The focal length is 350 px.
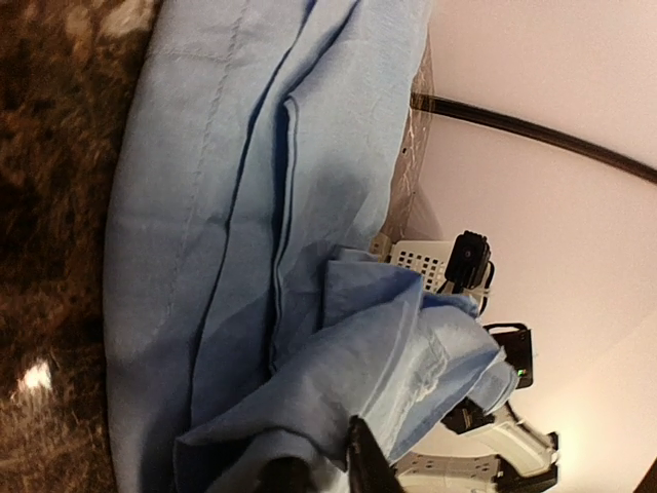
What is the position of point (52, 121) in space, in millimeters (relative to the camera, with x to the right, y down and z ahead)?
(-52, -25, 52)

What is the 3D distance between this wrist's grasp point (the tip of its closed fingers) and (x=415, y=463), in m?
0.601

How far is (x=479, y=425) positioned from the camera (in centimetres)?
37.4

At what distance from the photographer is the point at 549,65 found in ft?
1.583

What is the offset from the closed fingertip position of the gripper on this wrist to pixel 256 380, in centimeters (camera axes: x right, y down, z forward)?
(-3.0, 0.3, 5.1)

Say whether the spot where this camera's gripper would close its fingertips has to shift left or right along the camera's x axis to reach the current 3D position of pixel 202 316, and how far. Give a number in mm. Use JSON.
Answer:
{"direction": "left", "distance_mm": 40}

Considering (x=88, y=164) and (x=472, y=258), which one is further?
(x=472, y=258)

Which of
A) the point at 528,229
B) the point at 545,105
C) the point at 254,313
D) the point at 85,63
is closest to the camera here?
the point at 85,63

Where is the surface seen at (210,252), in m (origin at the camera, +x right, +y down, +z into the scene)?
(-0.033, 0.001, 0.103)

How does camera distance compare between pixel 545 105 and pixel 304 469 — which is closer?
pixel 304 469

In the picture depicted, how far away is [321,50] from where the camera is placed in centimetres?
12.6

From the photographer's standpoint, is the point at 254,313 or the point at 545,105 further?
the point at 545,105

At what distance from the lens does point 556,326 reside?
2.262 feet

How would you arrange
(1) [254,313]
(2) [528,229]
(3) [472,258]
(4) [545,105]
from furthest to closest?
1. (2) [528,229]
2. (4) [545,105]
3. (3) [472,258]
4. (1) [254,313]

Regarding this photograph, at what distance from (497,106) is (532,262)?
36.3 centimetres

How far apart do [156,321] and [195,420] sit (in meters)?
0.047

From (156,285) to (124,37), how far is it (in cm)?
6.2

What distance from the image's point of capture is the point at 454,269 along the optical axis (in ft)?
1.109

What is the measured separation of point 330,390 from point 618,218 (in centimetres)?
89.8

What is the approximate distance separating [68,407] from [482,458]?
0.651 meters

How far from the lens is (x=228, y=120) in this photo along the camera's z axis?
0.093m

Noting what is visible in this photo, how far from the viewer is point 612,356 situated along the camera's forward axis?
2.071ft

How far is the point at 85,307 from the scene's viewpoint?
0.239 ft

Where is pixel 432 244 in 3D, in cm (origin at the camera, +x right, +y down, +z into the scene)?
(18.2, -0.4, 54.7)

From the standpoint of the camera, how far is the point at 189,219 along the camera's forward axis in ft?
0.301

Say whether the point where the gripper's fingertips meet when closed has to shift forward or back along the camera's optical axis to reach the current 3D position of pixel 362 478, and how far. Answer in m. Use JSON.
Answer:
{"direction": "back", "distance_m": 0.030}

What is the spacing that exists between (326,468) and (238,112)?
102mm
